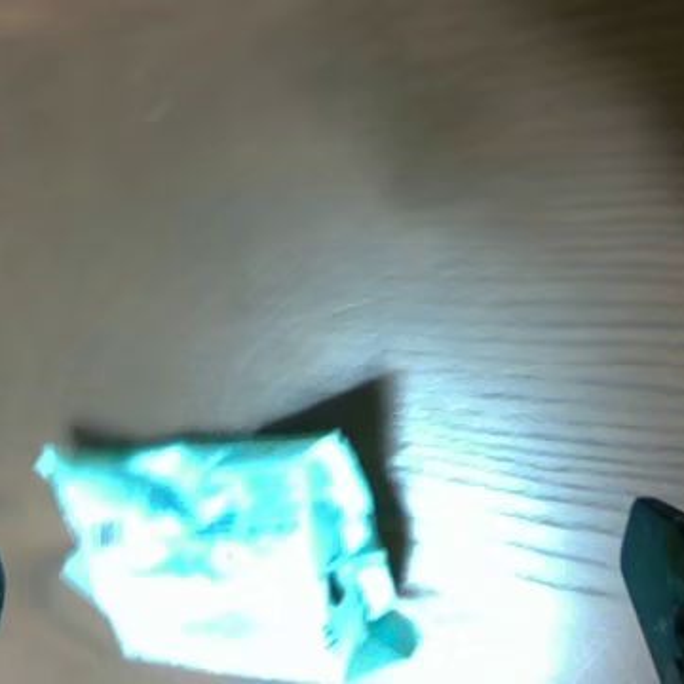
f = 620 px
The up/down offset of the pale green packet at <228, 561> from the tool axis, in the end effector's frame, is 7.4 cm down.
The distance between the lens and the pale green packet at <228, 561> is 19.5 cm.
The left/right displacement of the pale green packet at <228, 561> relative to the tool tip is 2.2 cm to the left.
